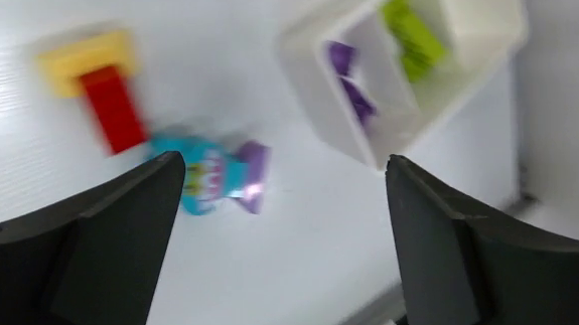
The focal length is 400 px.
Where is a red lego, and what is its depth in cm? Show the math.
Position in the image: (105, 87)
Endpoints: (97, 70), (130, 146)
Size in the image = √((130 - 97)² + (146 - 70)²) = 83 px
Real size ≈ 6.1 cm
Distance from the camera = focal length · real size / size in the image = 400 · 6.1 / 83 = 29.4 cm
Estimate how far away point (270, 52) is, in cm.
38.2
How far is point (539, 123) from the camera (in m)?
0.670
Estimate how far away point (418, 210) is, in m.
0.107
